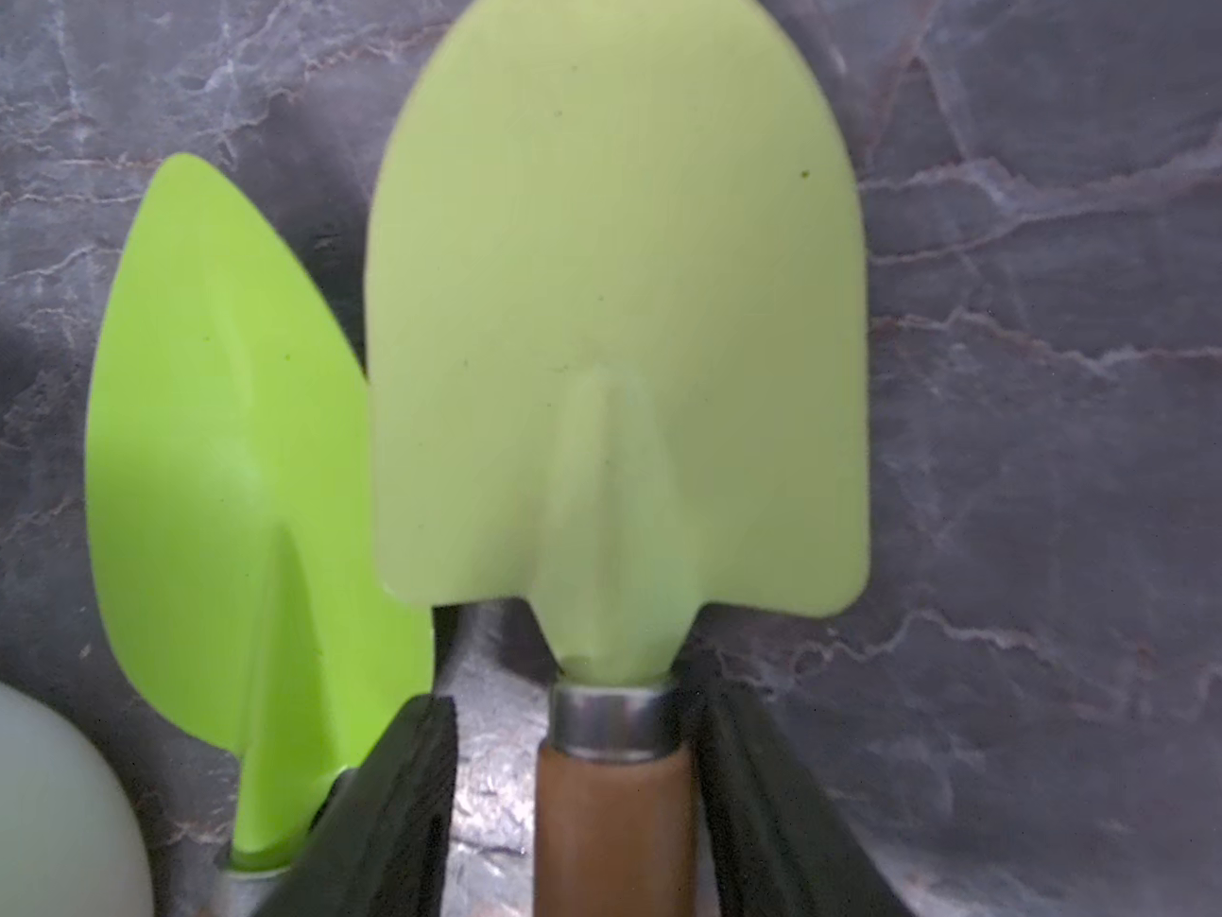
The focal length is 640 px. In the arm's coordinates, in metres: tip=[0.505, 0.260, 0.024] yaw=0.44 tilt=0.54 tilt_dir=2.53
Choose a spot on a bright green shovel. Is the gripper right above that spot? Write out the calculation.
Bright green shovel: at (614, 247)
Where the gripper would land: (582, 743)
Error right in the picture ≈ 0.003 m
Error up in the picture ≈ 0.070 m
Picture right, in the arm's axes = (cos(yaw), sin(yaw)) = (cos(0.44), sin(0.44)) = (0.905, 0.426)
Picture up, in the arm's axes = (-sin(yaw), cos(yaw)) = (-0.426, 0.905)
Move = error right · picture right + error up · picture up = 0.003 · (0.905, 0.426) + 0.070 · (-0.426, 0.905) = (-0.027, 0.065) m
New position = tip + move = (0.505, 0.260) + (-0.027, 0.065) = (0.478, 0.325) m
Distance to move = √((-0.027)² + 0.065²) = 0.070 m
Lined up (within 0.02 m)? 0.070 ≥ 0.02, so no
